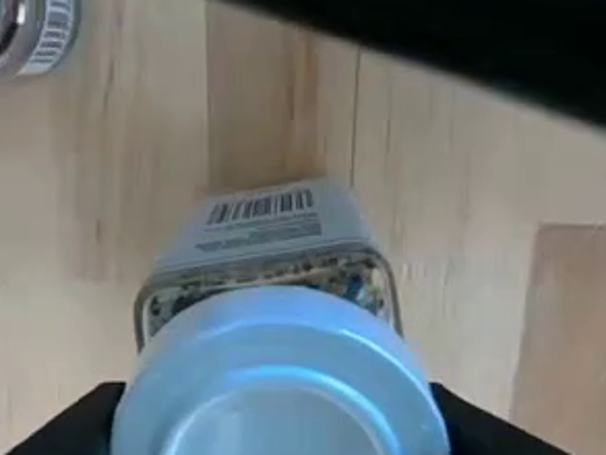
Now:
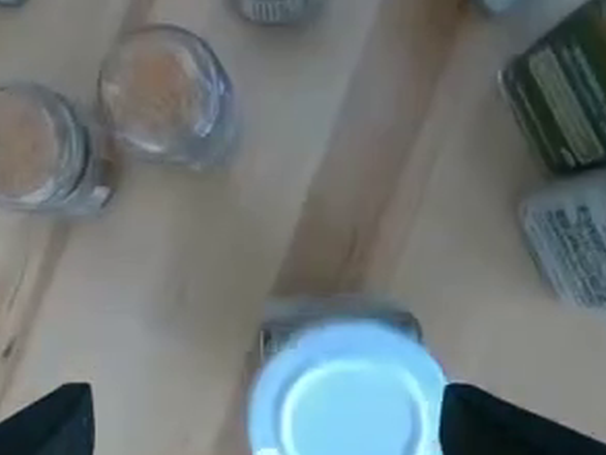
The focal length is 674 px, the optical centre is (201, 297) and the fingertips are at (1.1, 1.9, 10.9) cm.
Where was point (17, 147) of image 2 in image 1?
out of view
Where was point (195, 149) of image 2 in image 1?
[7, 45]
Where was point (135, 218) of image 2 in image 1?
[1, 159]
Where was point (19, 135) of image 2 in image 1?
out of view
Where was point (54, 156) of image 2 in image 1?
out of view
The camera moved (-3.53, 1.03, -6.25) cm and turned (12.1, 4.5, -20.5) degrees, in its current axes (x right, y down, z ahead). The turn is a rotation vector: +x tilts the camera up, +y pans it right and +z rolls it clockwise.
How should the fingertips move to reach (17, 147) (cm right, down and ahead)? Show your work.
In image 1: out of view, so can't triangulate
Estimated depth: about 19.7 cm
Right of the camera = (x - centre x) * depth / focal length = (17 - 201) * 19.7 / 674 = -5.4 cm
Down from the camera = (y - centre y) * depth / focal length = (147 - 297) * 19.7 / 674 = -4.4 cm
Offset = (right, down, depth) - fingertips = (-5.4, -4.4, 19.7) - (1.1, 1.9, 10.9) = (-6.5, -6.3, 8.8) cm
Between the fingers? no
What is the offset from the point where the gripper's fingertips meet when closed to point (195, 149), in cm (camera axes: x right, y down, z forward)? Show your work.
In image 1: (7, 45)
Lens distortion: small
Without the rotation = (7, 45) rotated by (-12.1, -4.5, 20.5) degrees = (36, 134)
Disparity in x = 36 - 195 = -159 px
Pixels from centre = 36 - 201 = -165 px
Depth = (focal length * move right - pixels from centre * move ahead) / disparity = (674 * (-3.53) - (-165) * (-6.25)) / (-159) = (-2379.22 - 1031.25) / (-159) = -3410.47 / (-159) = 21.4 cm
Right of the camera = (x - centre x) * depth / focal length = (195 - 201) * 21.4 / 674 = -0.2 cm
Down from the camera = (y - centre y) * depth / focal length = (149 - 297) * 21.4 / 674 = -4.7 cm
Offset = (right, down, depth) - fingertips = (-0.2, -4.7, 21.4) - (1.1, 1.9, 10.9) = (-1.3, -6.6, 10.5) cm
Between the fingers? no
